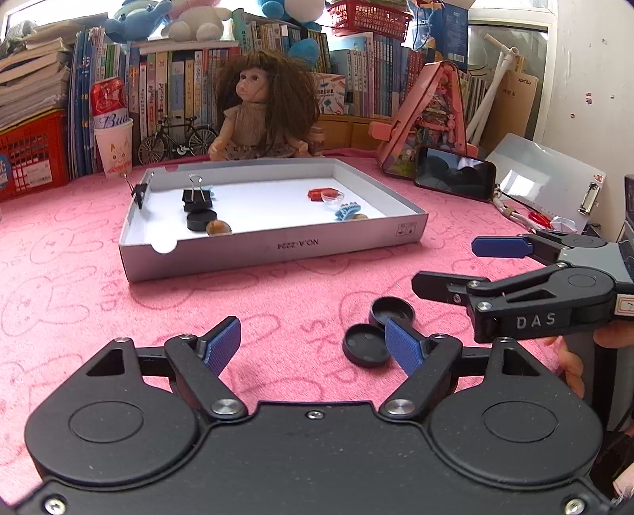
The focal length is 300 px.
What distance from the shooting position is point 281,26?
1.737 feet

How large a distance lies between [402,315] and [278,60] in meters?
0.453

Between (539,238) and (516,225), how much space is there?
279mm

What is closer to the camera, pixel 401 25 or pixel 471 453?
pixel 471 453

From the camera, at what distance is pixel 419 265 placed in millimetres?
282

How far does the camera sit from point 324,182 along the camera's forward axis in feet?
1.510

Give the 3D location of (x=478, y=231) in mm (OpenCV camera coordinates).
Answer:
(232, -27, 374)

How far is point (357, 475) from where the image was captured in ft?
0.134

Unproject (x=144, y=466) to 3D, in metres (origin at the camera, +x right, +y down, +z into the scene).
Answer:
(-0.031, 0.040, 0.036)

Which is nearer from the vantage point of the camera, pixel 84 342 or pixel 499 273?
pixel 84 342

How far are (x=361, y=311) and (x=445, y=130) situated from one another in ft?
1.521

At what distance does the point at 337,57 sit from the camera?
1.980 feet

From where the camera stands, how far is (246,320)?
0.640 feet

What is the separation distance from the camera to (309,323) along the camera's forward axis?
0.199 m

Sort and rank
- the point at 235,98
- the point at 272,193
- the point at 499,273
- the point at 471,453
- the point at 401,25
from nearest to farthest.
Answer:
the point at 471,453
the point at 499,273
the point at 272,193
the point at 235,98
the point at 401,25

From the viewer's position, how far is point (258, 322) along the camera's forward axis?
19.4 cm

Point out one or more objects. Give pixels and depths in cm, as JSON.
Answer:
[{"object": "doll", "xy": [266, 115], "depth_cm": 48.5}, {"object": "white tray", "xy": [274, 248], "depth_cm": 24.5}]

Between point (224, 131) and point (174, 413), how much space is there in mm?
520
